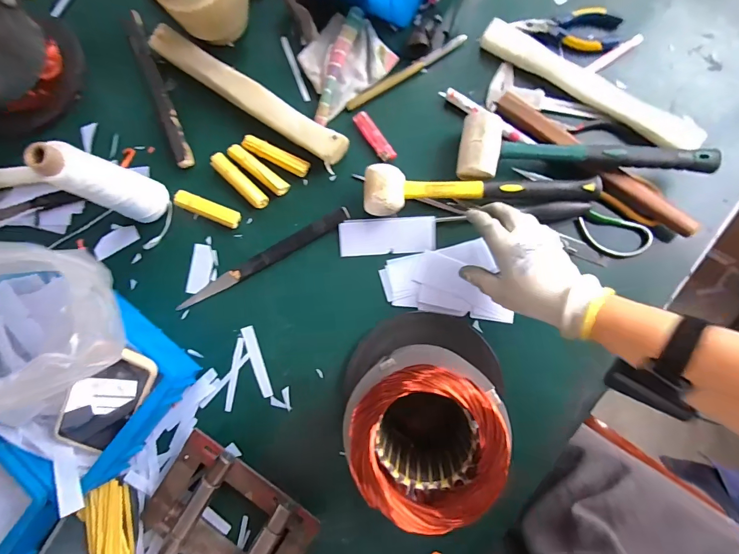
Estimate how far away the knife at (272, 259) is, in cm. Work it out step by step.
Edges: (176, 310), (349, 211)
True span across the view: about 26.9 cm
Apparent span = sqrt((349 - 176)^2 + (310 - 211)^2) = 199 px
Focal length: about 380 px
Depth = focal length * true span / apparent span = 380 * 26.9 / 199 = 51.4 cm
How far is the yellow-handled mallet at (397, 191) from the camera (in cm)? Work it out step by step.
Edges: (364, 189), (602, 189)
True span across the view: about 29.8 cm
Apparent span = 602 - 364 = 238 px
Depth = focal length * true span / apparent span = 380 * 29.8 / 238 = 47.6 cm
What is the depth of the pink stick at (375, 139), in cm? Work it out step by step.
Edges: (356, 113), (391, 161)
True span across the view: about 8.2 cm
Apparent span = sqrt((391 - 356)^2 + (161 - 113)^2) = 59 px
Depth = focal length * true span / apparent span = 380 * 8.2 / 59 = 52.8 cm
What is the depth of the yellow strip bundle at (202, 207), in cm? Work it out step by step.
Edges: (173, 195), (240, 222)
True span across the view: about 10.1 cm
Apparent span = sqrt((240 - 173)^2 + (222 - 195)^2) = 72 px
Depth = focal length * true span / apparent span = 380 * 10.1 / 72 = 53.3 cm
